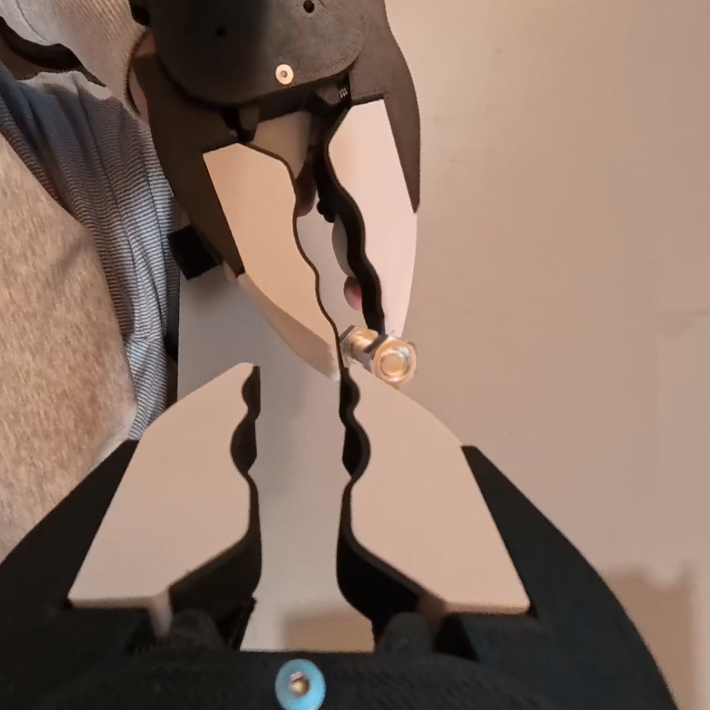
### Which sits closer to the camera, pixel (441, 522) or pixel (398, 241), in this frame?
Pixel (441, 522)

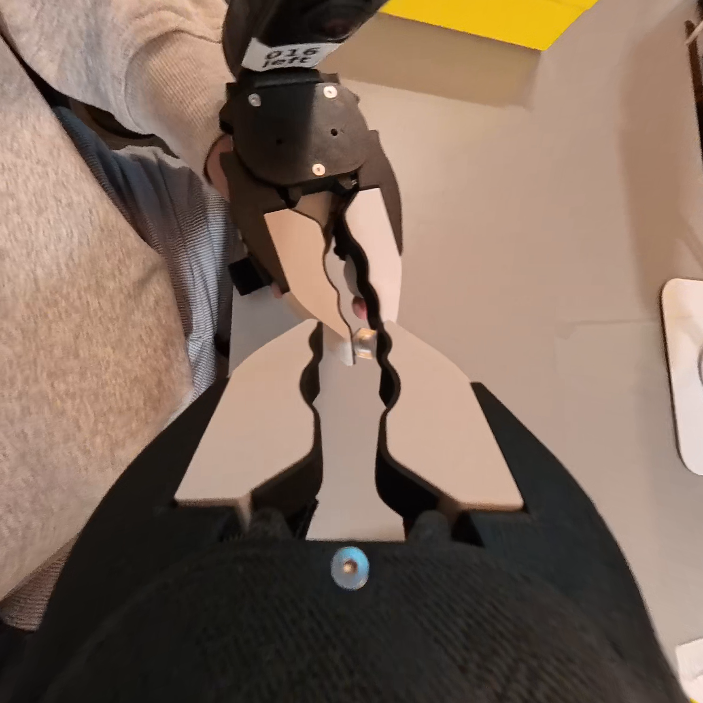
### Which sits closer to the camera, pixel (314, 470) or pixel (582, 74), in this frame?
Pixel (314, 470)

